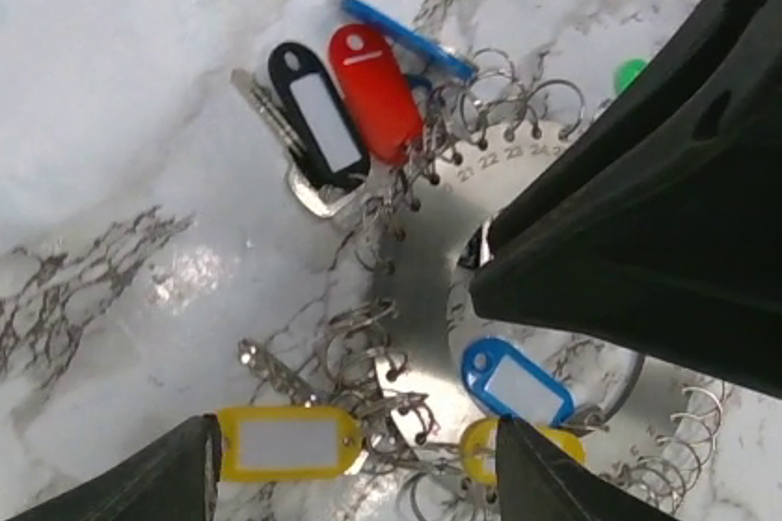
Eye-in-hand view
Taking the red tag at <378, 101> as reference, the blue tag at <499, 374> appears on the right side in the photo.
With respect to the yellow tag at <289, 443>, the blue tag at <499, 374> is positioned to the right in the frame.
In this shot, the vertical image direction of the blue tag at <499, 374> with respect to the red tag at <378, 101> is down.
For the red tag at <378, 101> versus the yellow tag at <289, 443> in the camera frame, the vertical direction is up.
